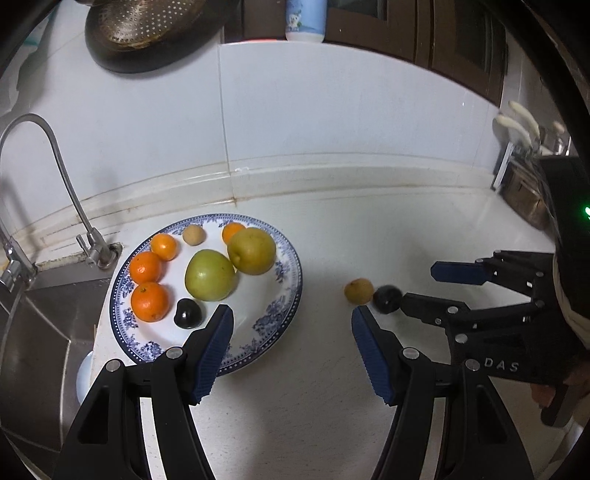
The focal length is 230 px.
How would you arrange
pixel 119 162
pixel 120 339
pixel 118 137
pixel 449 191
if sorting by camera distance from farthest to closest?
1. pixel 449 191
2. pixel 119 162
3. pixel 118 137
4. pixel 120 339

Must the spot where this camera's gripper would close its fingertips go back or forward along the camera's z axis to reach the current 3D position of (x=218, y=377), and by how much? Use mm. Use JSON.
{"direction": "forward", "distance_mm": 26}

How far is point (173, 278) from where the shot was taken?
227 millimetres

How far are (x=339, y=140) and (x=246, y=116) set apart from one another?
5.97 inches

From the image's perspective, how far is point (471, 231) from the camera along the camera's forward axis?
12.14 inches

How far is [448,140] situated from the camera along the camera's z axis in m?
0.359

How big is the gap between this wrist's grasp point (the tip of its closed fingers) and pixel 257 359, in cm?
7.4

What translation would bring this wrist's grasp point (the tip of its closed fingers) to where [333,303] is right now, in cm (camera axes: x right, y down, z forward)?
(4.0, 1.6, 8.3)

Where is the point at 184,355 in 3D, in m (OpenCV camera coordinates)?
(-0.041, 0.040, 0.073)

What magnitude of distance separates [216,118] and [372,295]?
0.299 m

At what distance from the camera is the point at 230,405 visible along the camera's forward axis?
0.458ft

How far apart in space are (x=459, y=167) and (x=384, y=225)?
33.0 centimetres

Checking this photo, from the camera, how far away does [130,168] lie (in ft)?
0.896

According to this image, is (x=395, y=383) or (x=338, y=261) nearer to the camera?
(x=395, y=383)

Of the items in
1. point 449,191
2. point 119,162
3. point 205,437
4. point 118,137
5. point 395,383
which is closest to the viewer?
point 395,383

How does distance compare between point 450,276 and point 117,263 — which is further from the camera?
point 117,263

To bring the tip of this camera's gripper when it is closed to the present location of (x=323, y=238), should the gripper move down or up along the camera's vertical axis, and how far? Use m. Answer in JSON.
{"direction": "up", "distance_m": 0.050}

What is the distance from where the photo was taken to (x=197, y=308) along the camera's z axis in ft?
0.610

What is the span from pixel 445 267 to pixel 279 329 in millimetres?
151

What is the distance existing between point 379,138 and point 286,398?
396mm

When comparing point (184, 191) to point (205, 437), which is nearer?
point (205, 437)

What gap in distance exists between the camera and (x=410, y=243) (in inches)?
10.98

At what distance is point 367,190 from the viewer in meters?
0.382

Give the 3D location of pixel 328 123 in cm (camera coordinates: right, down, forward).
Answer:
(5.6, -19.6, 30.8)

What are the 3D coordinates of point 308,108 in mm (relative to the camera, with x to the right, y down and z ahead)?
(24, -208, 286)

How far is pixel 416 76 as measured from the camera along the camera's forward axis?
258 mm

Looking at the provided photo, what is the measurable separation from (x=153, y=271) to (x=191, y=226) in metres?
0.077
